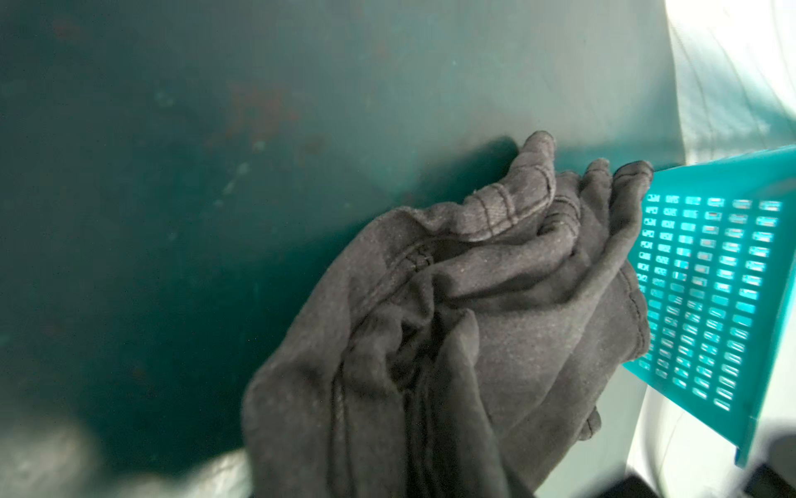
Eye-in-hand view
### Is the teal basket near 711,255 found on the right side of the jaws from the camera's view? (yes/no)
Yes.

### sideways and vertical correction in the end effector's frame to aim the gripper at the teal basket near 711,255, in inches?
10.1 inches right and 0.8 inches down.

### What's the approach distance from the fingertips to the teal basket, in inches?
About 5.3 inches.

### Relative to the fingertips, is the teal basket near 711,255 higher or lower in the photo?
Higher.

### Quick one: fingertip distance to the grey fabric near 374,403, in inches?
About 1.0 inches.

